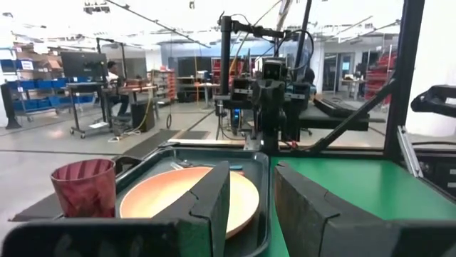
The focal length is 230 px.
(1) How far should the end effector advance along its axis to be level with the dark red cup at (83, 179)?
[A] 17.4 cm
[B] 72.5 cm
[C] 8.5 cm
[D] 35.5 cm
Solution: A
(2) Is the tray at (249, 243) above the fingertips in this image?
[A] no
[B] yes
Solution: A
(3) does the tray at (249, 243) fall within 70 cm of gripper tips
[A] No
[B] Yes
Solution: B
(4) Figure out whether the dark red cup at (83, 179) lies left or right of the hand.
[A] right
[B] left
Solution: B
